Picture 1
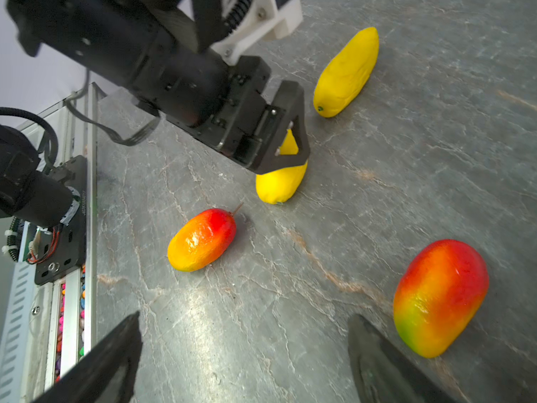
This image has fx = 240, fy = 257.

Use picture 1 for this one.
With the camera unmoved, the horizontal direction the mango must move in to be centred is left.
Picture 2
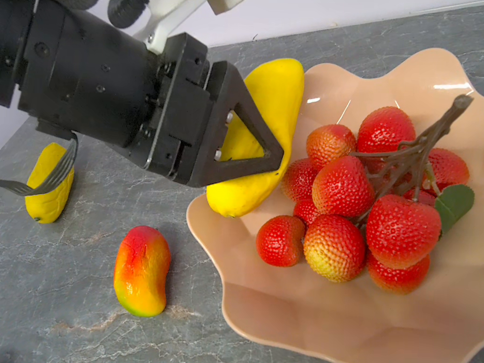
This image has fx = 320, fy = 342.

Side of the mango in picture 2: left.
